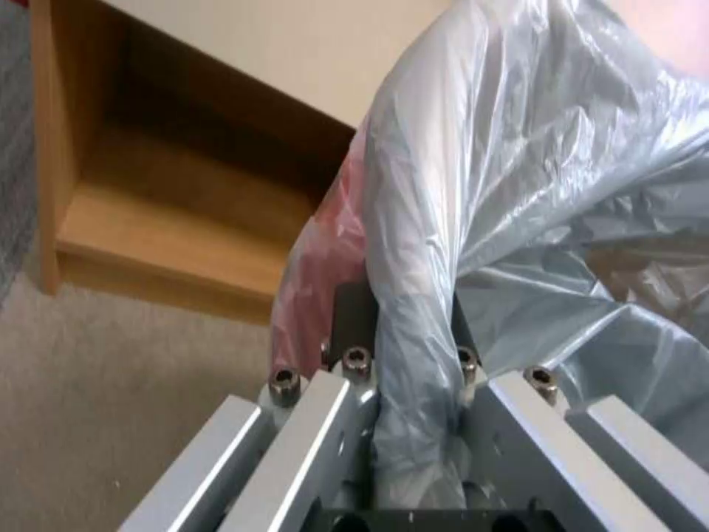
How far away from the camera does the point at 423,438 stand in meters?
0.096

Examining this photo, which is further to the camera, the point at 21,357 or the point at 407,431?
the point at 21,357

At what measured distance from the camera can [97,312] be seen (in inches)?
16.65

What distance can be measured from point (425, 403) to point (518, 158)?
88 millimetres

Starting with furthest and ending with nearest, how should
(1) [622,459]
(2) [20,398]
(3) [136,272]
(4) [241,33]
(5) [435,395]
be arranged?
(3) [136,272] → (2) [20,398] → (4) [241,33] → (5) [435,395] → (1) [622,459]

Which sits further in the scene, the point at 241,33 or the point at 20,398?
the point at 20,398

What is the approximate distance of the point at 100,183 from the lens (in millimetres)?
432

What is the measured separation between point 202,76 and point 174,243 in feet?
0.823

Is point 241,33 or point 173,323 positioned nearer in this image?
point 241,33

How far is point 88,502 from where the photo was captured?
13.15 inches

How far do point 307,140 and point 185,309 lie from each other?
1.077ft

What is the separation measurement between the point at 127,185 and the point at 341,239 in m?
0.423

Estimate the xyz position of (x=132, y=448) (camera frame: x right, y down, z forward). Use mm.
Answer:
(-233, 144, 373)

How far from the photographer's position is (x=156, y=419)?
39.8cm

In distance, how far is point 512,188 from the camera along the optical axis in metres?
0.144

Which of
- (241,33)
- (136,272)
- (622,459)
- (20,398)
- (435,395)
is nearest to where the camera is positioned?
(622,459)

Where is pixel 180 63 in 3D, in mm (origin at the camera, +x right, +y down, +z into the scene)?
(-275, -237, 563)

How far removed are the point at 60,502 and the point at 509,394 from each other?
0.414 m

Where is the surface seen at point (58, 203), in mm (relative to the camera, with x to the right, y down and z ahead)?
(-303, -47, 364)

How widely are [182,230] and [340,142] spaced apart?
0.333 meters

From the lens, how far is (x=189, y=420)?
41.6 centimetres

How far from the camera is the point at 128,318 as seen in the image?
0.437 m

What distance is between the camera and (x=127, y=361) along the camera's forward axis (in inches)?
16.24
